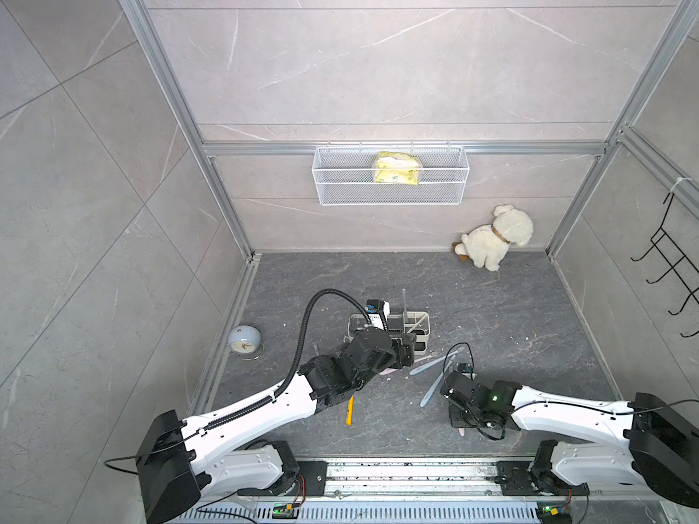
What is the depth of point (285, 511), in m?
0.734
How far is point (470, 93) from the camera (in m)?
0.833
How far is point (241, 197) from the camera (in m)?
1.091
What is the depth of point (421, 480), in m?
0.764
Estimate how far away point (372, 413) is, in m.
0.852
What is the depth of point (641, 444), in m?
0.419
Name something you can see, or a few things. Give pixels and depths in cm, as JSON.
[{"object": "white plush dog toy", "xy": [487, 245], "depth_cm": 111.3}, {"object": "yellow packet in basket", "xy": [392, 166], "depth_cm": 89.1}]
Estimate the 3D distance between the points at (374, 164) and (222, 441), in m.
0.735
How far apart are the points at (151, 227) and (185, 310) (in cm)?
22.6
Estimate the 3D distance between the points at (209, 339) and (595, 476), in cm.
106.7
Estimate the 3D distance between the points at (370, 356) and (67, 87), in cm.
70.9
